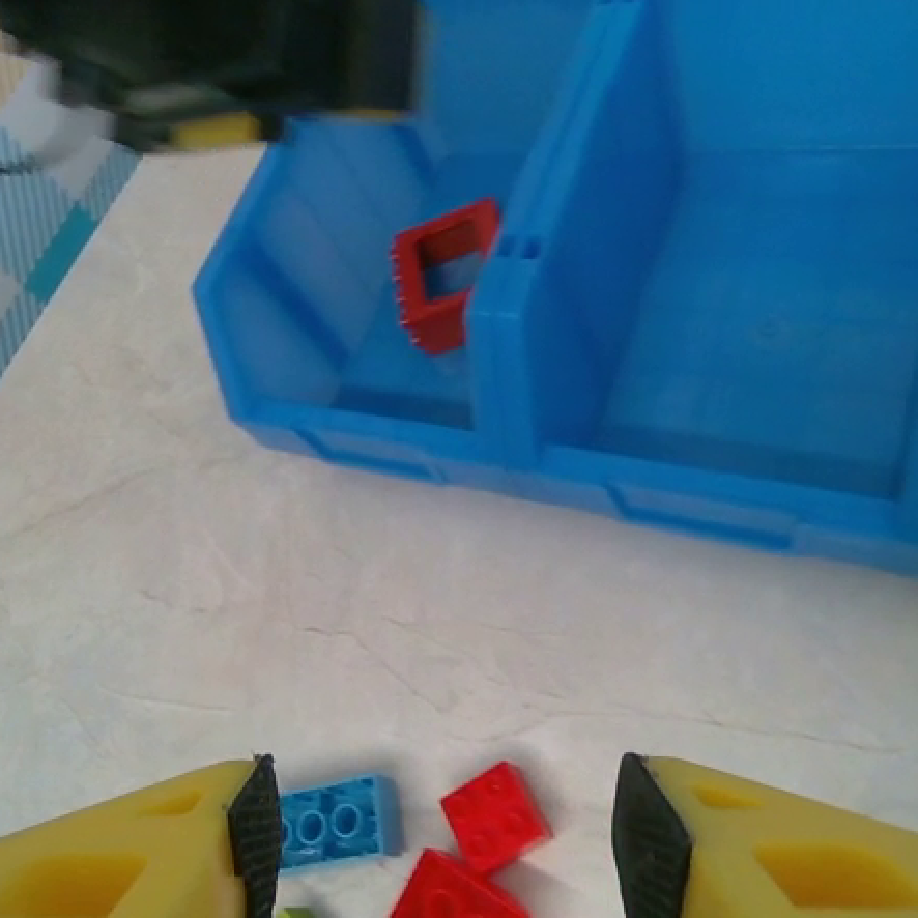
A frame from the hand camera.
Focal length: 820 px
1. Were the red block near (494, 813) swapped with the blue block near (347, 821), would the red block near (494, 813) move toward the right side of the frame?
no
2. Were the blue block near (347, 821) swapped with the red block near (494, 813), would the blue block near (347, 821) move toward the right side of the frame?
yes
